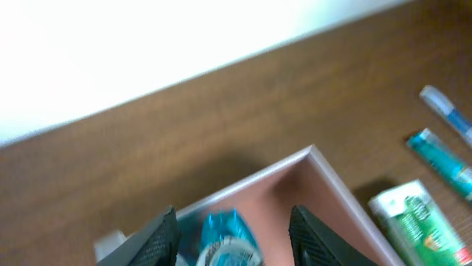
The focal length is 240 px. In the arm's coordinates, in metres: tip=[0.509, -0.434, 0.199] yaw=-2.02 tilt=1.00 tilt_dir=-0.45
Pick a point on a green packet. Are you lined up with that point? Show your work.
Green packet: pixel (426, 243)
Spot straight below the gripper: (234, 237)
Gap right in the image ≈ 0.198 m
Gap up in the image ≈ 0.011 m, ignoring height (the point only appears below the landing spot because of the viewpoint)
Image right, in the arm's axes = (cos(yaw), sin(yaw)) = (cos(-2.02), sin(-2.02)) = (-0.434, -0.901)
Image up, in the arm's axes = (-sin(yaw), cos(yaw)) = (0.901, -0.434)
Move = gap right · image right + gap up · image up = 0.198 · (-0.434, -0.901) + 0.011 · (0.901, -0.434) = (-0.076, -0.183) m
New position = tip + move = (0.509, -0.434) + (-0.076, -0.183) = (0.433, -0.617) m
Distance to move = √((-0.076)² + (-0.183)²) = 0.198 m
Lined up (within 0.02 m)? 0.198 ≥ 0.02, so no
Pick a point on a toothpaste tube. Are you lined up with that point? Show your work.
Toothpaste tube: pixel (425, 143)
Spot straight below the gripper: (234, 237)
Gap right in the image ≈ 0.256 m
Gap up in the image ≈ 0.136 m
Image right, in the arm's axes = (cos(yaw), sin(yaw)) = (cos(-2.02), sin(-2.02)) = (-0.434, -0.901)
Image up, in the arm's axes = (-sin(yaw), cos(yaw)) = (0.901, -0.434)
Move = gap right · image right + gap up · image up = 0.256 · (-0.434, -0.901) + 0.136 · (0.901, -0.434) = (0.011, -0.290) m
New position = tip + move = (0.509, -0.434) + (0.011, -0.290) = (0.520, -0.724) m
Distance to move = √(0.011² + (-0.290)²) = 0.290 m
Lined up (within 0.02 m)? 0.290 ≥ 0.02, so no
